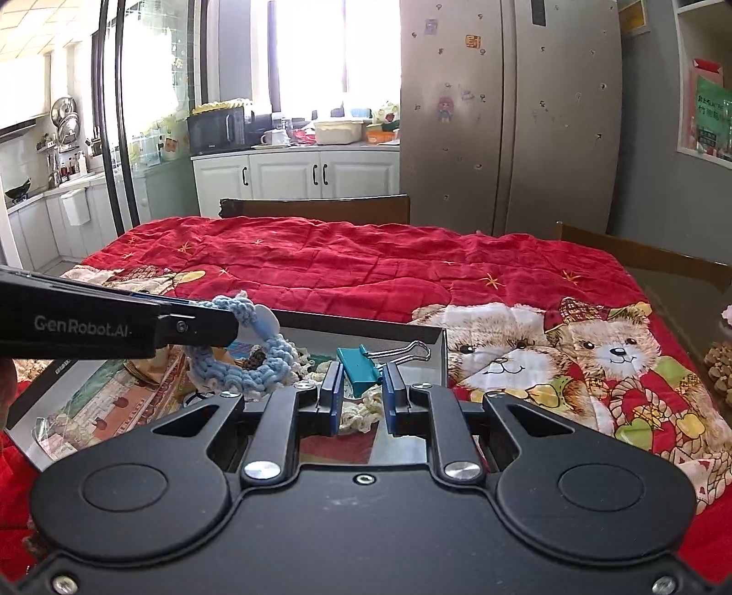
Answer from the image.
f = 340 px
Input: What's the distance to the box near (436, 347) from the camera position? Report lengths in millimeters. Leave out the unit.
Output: 254
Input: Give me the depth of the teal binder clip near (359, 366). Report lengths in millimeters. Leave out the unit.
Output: 146
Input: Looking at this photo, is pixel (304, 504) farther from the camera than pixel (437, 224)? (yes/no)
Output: no
